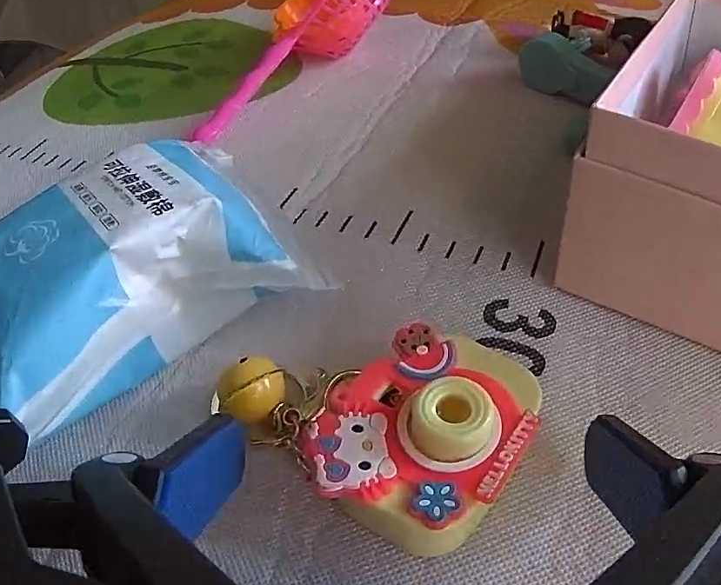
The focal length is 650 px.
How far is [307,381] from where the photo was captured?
18.9cm

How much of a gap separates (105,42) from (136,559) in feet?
1.422

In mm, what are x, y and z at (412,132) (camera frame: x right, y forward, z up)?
(23, 284, 72)

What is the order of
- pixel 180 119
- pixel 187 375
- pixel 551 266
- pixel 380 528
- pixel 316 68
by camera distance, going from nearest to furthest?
pixel 380 528
pixel 187 375
pixel 551 266
pixel 180 119
pixel 316 68

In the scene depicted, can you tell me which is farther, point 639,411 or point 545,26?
point 545,26

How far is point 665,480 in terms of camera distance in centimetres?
9.1

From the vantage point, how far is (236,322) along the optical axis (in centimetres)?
20.8

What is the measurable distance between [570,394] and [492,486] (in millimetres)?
53

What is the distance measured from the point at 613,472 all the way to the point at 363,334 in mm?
104

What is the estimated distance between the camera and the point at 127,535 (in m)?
0.070

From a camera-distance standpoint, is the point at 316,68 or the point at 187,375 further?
the point at 316,68

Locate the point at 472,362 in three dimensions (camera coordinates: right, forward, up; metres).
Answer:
(0.028, 0.161, -0.018)

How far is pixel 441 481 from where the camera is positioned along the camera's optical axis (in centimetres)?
14.1

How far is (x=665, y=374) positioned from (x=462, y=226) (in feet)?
0.302

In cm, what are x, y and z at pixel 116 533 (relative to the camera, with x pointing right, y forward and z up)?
(-3.0, 7.0, -2.9)

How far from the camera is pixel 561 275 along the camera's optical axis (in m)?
0.202

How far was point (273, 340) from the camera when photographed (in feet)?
0.661

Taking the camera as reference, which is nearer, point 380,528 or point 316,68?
point 380,528

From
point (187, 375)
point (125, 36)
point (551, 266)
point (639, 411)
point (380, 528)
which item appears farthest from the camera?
point (125, 36)

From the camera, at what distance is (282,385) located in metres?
0.172

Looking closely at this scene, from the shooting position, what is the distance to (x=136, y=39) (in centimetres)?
39.5

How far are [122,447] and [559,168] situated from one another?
0.651ft

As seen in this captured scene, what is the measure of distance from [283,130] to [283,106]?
25 mm
